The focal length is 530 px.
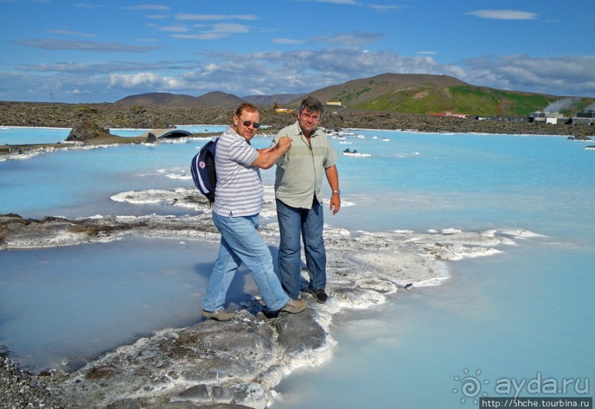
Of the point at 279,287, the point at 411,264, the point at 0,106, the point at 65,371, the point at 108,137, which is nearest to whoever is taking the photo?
the point at 65,371

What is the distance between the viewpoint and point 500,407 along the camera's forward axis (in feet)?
10.1

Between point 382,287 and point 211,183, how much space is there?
6.82 feet

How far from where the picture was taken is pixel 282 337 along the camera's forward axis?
3.75m

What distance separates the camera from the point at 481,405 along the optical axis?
3076 mm

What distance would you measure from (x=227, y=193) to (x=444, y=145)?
27.8 metres

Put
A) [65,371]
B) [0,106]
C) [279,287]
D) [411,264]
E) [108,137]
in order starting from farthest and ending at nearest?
[0,106] > [108,137] > [411,264] > [279,287] > [65,371]

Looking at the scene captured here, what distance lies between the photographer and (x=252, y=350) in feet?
11.6

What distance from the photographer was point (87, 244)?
6.18 m

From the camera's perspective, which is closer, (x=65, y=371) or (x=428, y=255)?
(x=65, y=371)

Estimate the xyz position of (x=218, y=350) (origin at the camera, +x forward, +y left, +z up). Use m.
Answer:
(3.54, 0.53, -0.97)

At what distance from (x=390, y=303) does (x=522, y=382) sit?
1.39 m

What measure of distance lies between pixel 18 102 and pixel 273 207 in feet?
262

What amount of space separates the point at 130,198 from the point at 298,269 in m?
6.17

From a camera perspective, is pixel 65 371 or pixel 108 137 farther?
pixel 108 137

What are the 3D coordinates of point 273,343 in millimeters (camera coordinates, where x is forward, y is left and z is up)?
(3711, 170, -968)

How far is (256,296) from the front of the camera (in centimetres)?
461

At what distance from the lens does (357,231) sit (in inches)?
285

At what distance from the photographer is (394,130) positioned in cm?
4625

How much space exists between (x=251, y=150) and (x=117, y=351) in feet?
5.28

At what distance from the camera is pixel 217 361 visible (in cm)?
335

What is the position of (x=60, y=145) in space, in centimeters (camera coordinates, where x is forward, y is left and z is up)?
(1978, 884, 220)

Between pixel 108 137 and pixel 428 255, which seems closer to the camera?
pixel 428 255
